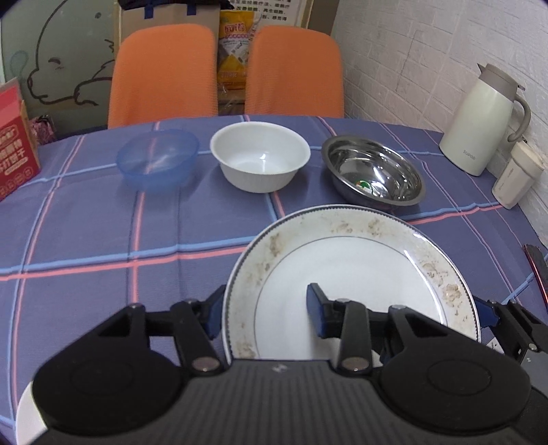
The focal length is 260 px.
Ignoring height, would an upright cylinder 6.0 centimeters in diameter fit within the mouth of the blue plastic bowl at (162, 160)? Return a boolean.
true
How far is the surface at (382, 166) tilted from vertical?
about 54 degrees
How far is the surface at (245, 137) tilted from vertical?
about 31 degrees
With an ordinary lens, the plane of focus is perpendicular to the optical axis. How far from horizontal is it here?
about 42 degrees
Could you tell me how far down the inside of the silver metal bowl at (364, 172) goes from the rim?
about 3.3 centimeters
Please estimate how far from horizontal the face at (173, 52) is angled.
about 69 degrees
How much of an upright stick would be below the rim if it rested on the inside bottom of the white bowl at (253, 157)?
about 4.3 centimeters
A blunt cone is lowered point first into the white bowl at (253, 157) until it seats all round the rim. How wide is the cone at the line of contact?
about 10.4 centimeters
